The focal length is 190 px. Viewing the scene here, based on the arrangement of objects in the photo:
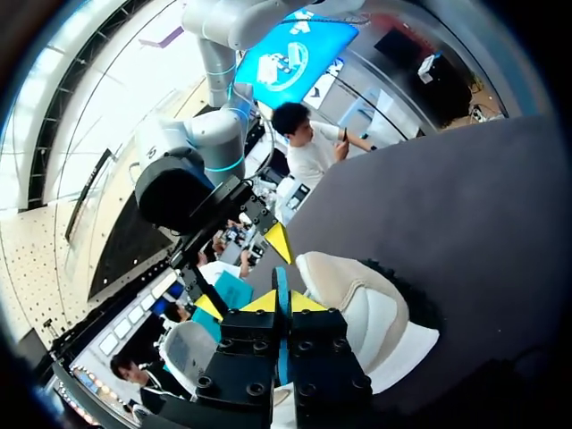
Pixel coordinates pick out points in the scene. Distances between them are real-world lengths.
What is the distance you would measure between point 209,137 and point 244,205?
181mm

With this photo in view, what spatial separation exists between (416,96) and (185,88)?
5.559 m

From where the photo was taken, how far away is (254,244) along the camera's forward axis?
2450mm

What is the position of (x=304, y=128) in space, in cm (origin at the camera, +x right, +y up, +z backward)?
(11.9, 53.7, -102.6)

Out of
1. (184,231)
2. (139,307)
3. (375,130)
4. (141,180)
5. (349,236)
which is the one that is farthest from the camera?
(139,307)

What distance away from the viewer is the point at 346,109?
10.933 ft

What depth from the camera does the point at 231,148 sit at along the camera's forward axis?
0.325 meters

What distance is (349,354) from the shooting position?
5.8 cm

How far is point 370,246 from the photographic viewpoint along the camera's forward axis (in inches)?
10.20

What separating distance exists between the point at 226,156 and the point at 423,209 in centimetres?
33.6

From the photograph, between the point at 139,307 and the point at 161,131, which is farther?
the point at 139,307

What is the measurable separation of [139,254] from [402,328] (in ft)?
25.602

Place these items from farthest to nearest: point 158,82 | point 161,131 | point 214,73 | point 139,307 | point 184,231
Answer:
point 139,307 → point 158,82 → point 214,73 → point 161,131 → point 184,231

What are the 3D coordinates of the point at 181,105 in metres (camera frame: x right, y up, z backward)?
(-2.974, 3.288, -4.184)

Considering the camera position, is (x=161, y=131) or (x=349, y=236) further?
(x=349, y=236)

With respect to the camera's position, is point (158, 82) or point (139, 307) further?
point (139, 307)

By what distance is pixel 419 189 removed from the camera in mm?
220

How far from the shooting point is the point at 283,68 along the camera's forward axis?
117.5 cm

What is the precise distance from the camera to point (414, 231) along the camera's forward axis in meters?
0.190

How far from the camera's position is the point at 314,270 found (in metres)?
0.103

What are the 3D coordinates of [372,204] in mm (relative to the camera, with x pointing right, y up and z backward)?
(166, 28, -329)

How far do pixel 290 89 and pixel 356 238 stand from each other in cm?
143.6

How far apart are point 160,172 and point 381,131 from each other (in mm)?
2147
